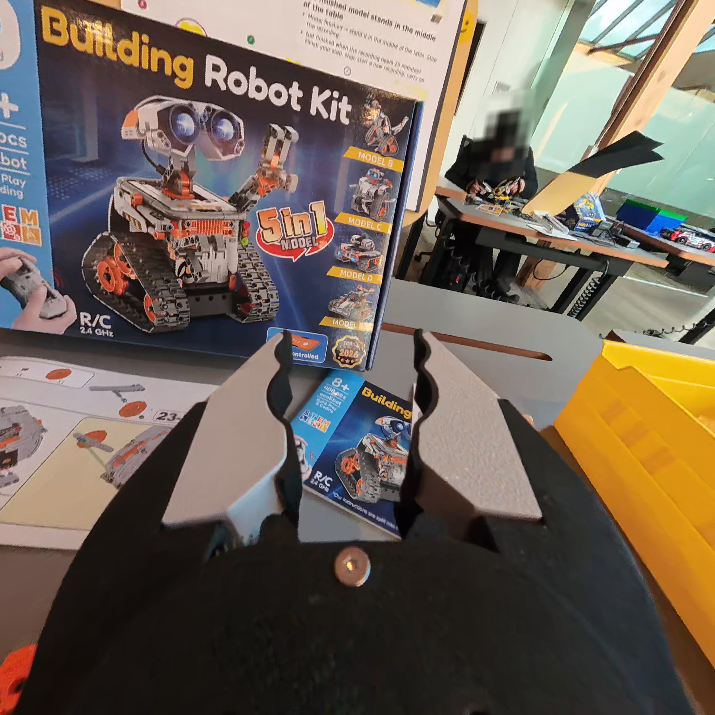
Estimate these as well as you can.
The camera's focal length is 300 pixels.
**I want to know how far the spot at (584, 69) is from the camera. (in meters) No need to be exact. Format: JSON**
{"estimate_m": 2.99}

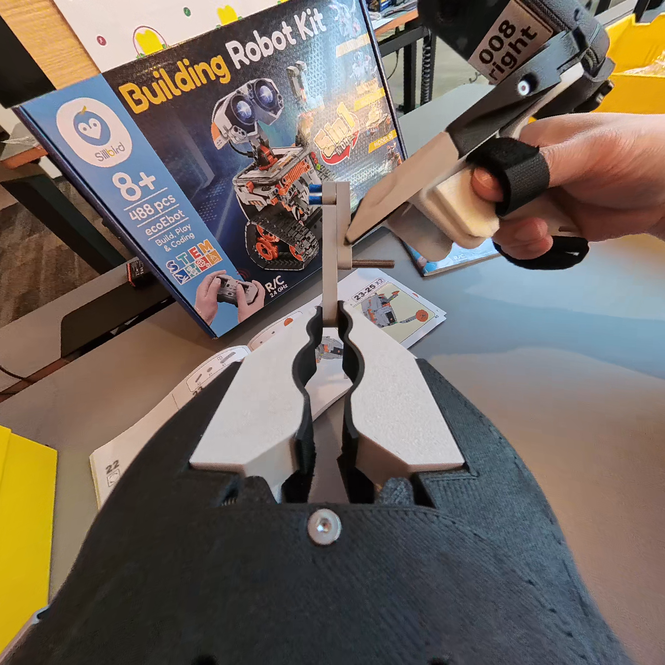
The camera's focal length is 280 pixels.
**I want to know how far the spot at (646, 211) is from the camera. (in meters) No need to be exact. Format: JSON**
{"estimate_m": 0.16}

